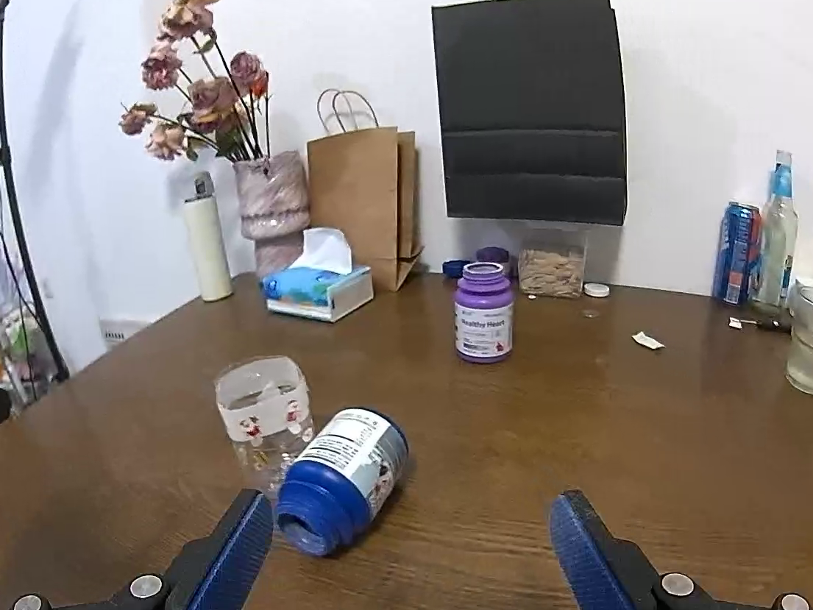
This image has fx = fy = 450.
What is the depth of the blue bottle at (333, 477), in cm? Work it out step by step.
Physical size ≈ 6.1 cm
Edge pixels: (300, 453), (380, 510)
Apparent size = √((380 - 300)² + (510 - 453)²) = 98 px
Distance = focal length × physical size / apparent size = 450 × 6.1 / 98 = 28.0 cm
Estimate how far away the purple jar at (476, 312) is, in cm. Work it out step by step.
Physical size ≈ 6.0 cm
Edge pixels: (455, 312), (513, 312)
Apparent size = 513 - 455 = 58 px
Distance = focal length × physical size / apparent size = 450 × 6.0 / 58 = 46.6 cm
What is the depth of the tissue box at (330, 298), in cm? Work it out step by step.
Physical size ≈ 13.1 cm
Edge pixels: (289, 314), (372, 284)
Apparent size = √((372 - 289)² + (314 - 284)²) = 88 px
Distance = focal length × physical size / apparent size = 450 × 13.1 / 88 = 67.0 cm
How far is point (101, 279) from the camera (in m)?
1.163
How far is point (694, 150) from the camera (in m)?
0.538
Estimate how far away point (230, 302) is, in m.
0.736
